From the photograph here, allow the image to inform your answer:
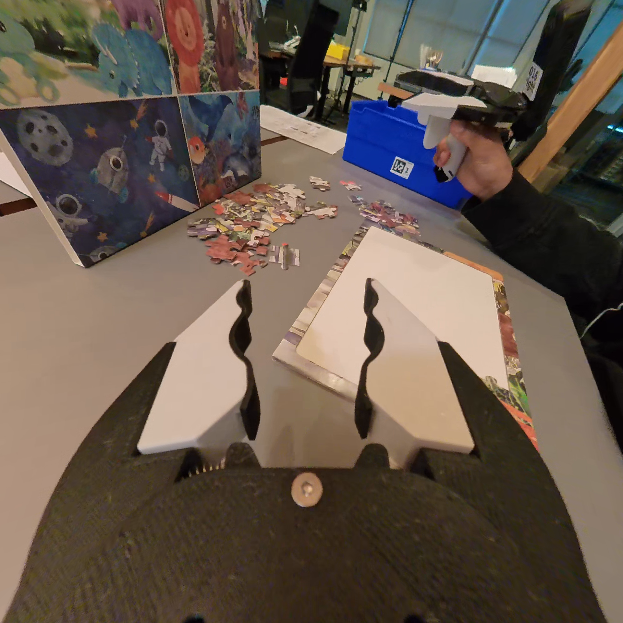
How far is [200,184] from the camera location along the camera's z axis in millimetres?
315

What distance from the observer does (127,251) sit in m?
0.250

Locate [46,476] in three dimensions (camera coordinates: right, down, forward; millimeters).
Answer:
(-133, 83, 132)

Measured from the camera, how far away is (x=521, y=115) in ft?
1.078

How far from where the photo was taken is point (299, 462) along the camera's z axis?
16.1cm

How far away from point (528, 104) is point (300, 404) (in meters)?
0.458

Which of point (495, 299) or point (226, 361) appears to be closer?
point (226, 361)

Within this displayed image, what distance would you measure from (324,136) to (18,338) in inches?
28.59

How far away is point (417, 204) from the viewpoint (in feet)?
1.648

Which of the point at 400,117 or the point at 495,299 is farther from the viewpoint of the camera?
the point at 400,117

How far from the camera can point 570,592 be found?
0.137 ft

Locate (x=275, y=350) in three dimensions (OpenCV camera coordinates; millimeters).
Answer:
(-29, 31, 210)

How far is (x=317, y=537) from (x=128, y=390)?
0.207 feet

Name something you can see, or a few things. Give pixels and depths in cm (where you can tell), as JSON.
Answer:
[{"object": "blue bin", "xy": [391, 152], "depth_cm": 52.5}, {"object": "upright picture box", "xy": [128, 135], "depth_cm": 22.2}, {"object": "white puzzle tray", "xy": [414, 303]}]

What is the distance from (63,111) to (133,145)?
5.3 centimetres

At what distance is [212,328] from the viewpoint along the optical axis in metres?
0.098

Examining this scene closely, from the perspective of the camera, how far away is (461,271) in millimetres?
365

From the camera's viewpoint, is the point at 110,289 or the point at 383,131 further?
the point at 383,131
